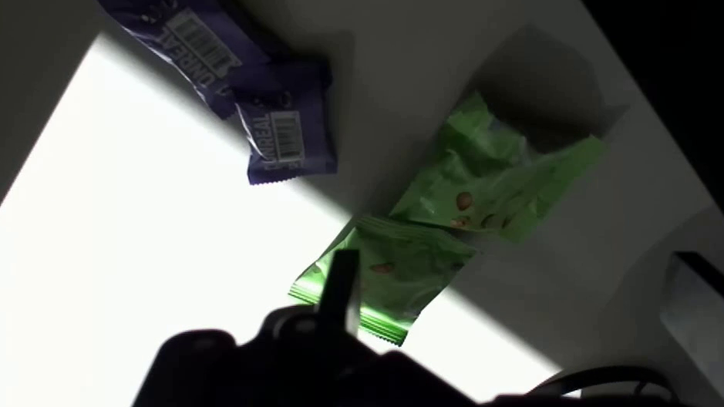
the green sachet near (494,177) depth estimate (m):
0.300
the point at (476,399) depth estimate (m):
0.491
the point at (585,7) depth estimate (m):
0.275
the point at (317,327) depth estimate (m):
0.115
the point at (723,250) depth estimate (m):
0.400
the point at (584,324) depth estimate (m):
0.439
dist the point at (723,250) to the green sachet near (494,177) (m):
0.226
